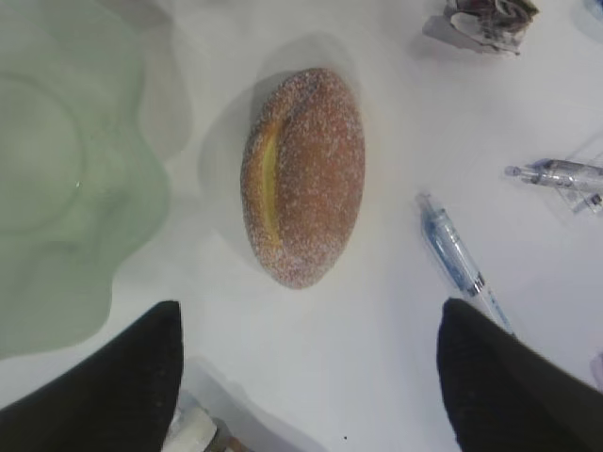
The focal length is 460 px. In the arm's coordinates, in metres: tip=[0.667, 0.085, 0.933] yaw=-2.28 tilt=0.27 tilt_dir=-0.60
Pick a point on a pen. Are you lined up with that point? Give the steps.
Pen: at (438, 228)
Where the gripper would land: (313, 254)
Error right in the picture ≈ 0.071 m
Error up in the picture ≈ 0.007 m
Picture right, in the arm's axes = (cos(yaw), sin(yaw)) = (cos(-2.28), sin(-2.28)) = (-0.651, -0.759)
Picture up, in the arm's axes = (-sin(yaw), cos(yaw)) = (0.759, -0.651)
Move = error right * picture right + error up * picture up = 0.071 * (-0.651, -0.759) + 0.007 * (0.759, -0.651) = (-0.041, -0.058) m
Goal = tip + move = (0.667, 0.085) + (-0.041, -0.058) = (0.626, 0.027) m
Distance to move = sqrt((-0.041)^2 + (-0.058)^2) = 0.071 m
Lined up (within 0.02 m)? 0.071 >= 0.02, so no
